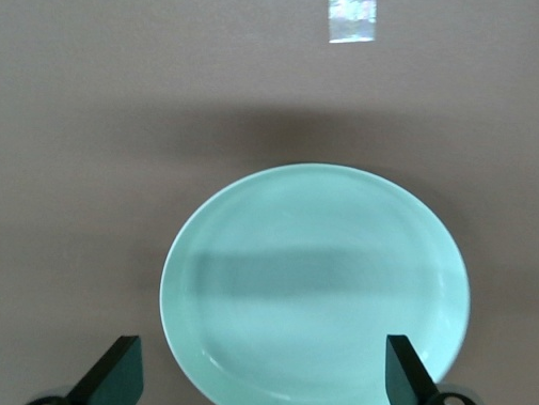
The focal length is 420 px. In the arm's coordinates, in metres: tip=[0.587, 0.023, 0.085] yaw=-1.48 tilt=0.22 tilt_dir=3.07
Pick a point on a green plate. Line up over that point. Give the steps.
Green plate: pixel (304, 263)
Where the gripper would land: (278, 243)
Error right in the picture ≈ 0.016 m
Error up in the picture ≈ -0.013 m
Picture right, in the arm's axes = (cos(yaw), sin(yaw)) = (cos(-1.48), sin(-1.48)) = (0.091, -0.996)
Picture up, in the arm's axes = (-sin(yaw), cos(yaw)) = (0.996, 0.091)
Move = error right * picture right + error up * picture up = 0.016 * (0.091, -0.996) + (-0.013) * (0.996, 0.091) = (-0.011, -0.017) m
Goal = tip + move = (0.587, 0.023) + (-0.011, -0.017) = (0.576, 0.006) m
Length of the move = sqrt((-0.011)^2 + (-0.017)^2) = 0.02025 m
Lined up already (within 0.02 m)? 0.02025 >= 0.02, so no
